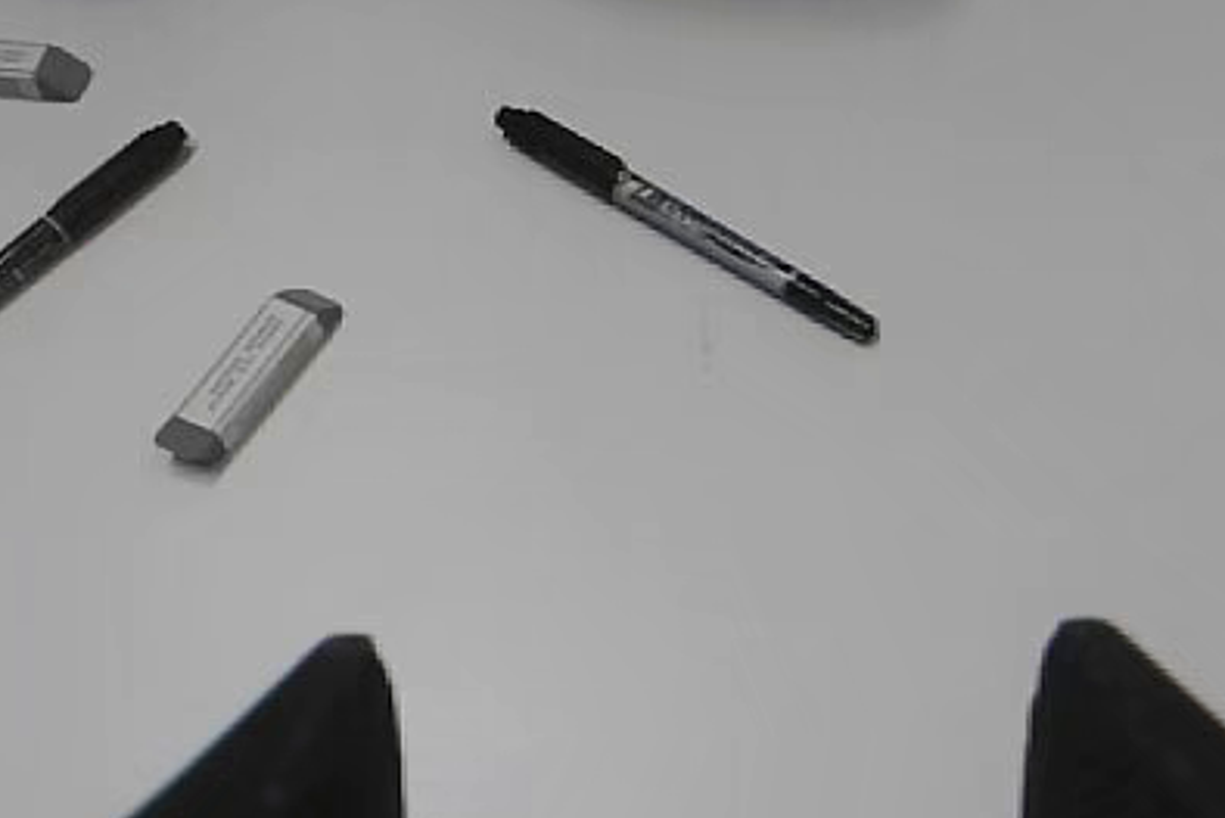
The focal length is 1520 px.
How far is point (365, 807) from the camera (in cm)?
10.8
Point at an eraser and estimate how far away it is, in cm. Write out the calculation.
Pixel: (290, 325)
Edge pixels: (181, 461), (315, 297)
Size in the image = √((315 − 181)² + (461 − 297)²) = 212 px
True size ≈ 5.9 cm
Depth = focal length × true size ÷ size in the image = 1520 × 5.9 ÷ 212 = 42.3 cm
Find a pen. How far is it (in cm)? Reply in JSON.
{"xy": [533, 132], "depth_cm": 46.4}
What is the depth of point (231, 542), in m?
0.39
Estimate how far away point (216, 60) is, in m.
0.49
